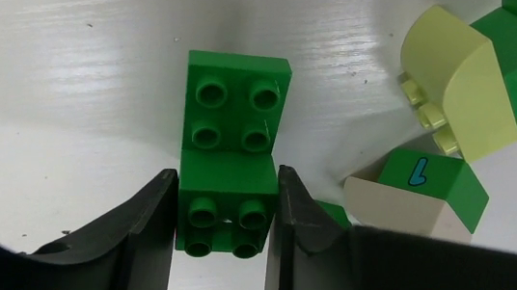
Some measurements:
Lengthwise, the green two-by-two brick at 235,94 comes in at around 0.067 m.
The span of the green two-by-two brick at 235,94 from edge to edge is 0.031 m.
